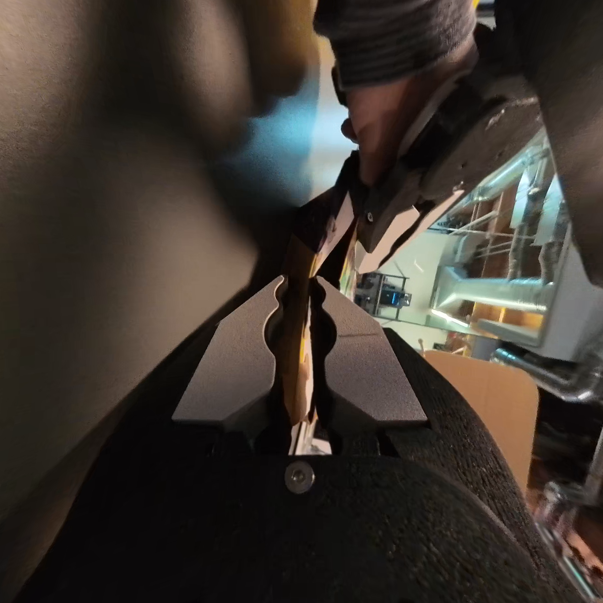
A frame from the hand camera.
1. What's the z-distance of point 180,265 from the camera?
8.2 cm
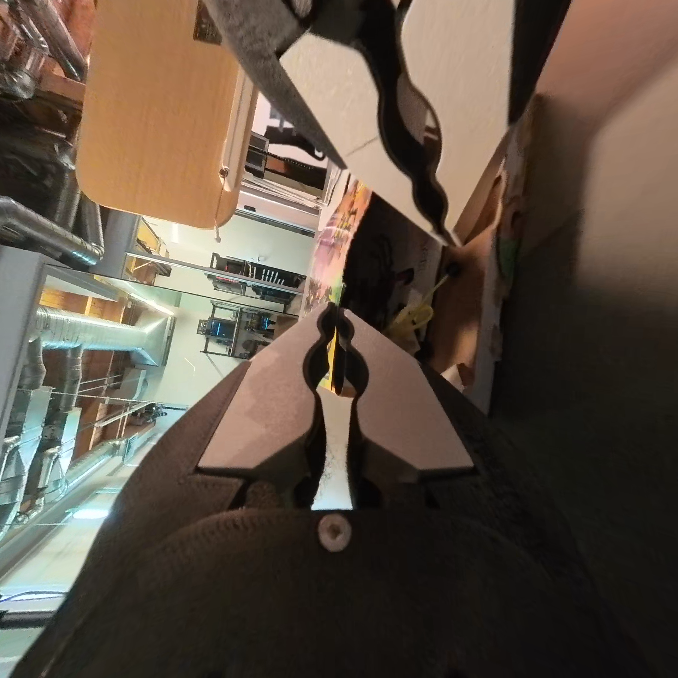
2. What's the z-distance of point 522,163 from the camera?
11.6 cm
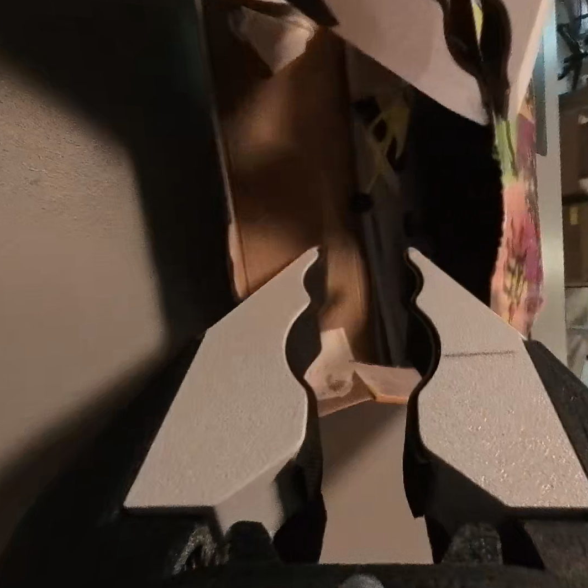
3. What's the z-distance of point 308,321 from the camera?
10.5 cm
